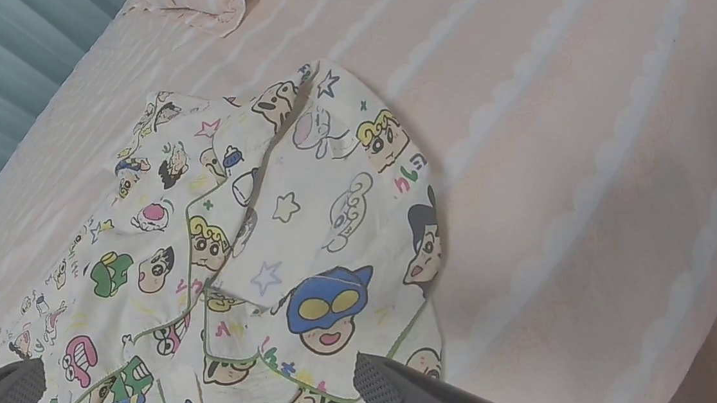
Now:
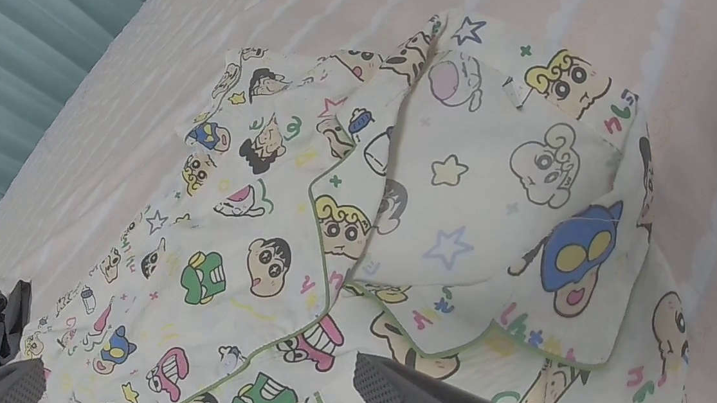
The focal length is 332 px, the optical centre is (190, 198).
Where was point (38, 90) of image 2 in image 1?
[13, 105]
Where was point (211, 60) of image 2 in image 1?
[141, 97]
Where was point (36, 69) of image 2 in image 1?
[11, 82]
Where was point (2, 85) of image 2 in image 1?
out of view
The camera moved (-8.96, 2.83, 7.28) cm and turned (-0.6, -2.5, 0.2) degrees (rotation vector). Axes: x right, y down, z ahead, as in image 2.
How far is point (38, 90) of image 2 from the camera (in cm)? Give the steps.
Match in image 1: (13, 105)
Lens distortion: too large to triangulate
Depth ~ 143.7 cm
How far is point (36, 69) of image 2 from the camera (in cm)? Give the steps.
Match in image 1: (11, 82)
Lens distortion: too large to triangulate
Depth ~ 137.8 cm
